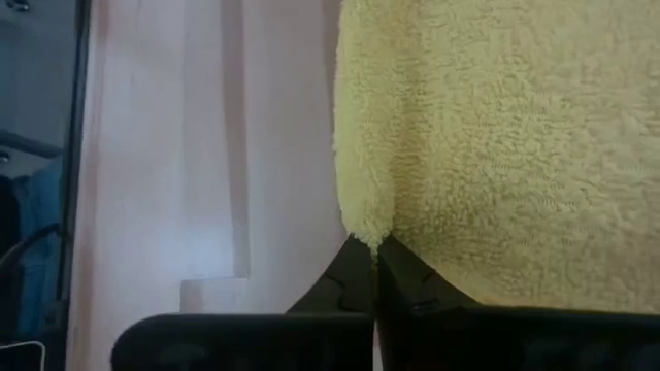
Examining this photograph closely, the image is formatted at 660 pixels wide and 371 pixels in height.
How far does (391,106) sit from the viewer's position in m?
0.12

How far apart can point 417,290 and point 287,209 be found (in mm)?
83

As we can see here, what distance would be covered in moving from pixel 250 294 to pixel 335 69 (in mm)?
102

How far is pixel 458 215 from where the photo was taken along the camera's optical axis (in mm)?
109

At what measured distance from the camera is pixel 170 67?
192mm

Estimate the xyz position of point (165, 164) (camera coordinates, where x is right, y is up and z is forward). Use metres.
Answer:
(-0.090, 0.012, 0.181)

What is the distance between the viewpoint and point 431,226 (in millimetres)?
112

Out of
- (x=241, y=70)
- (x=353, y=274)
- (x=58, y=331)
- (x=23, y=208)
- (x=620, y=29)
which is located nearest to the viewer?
(x=353, y=274)

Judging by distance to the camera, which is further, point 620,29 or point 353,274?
point 620,29

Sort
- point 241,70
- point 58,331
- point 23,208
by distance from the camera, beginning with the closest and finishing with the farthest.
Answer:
point 241,70
point 58,331
point 23,208

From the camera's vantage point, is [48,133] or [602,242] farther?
[48,133]

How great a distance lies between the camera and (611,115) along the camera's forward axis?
94 millimetres

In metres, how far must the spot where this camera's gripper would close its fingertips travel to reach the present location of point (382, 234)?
0.008

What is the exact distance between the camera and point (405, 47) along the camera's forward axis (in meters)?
0.12

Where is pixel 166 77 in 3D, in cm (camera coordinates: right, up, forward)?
(-9.5, 6.3, 19.2)

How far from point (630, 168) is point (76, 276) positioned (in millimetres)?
270

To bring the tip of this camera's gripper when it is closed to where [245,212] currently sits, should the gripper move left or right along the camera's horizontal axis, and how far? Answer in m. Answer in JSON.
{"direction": "left", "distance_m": 0.049}

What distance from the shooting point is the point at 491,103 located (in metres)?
0.11

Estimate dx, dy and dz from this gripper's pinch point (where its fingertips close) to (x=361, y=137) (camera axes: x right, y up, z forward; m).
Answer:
(0.001, 0.037, 0.013)

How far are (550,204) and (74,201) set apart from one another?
261 mm

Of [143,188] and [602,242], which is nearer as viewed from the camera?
[602,242]

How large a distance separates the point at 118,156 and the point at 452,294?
0.21 m

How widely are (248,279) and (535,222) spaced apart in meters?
0.11

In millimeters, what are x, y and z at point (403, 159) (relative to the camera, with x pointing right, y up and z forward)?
(26, 10, 119)

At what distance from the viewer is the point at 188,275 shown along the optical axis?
16.2 centimetres

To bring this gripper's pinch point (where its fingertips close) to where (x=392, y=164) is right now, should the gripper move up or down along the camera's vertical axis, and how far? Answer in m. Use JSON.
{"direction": "up", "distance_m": 0.027}

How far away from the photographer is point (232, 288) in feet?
0.49
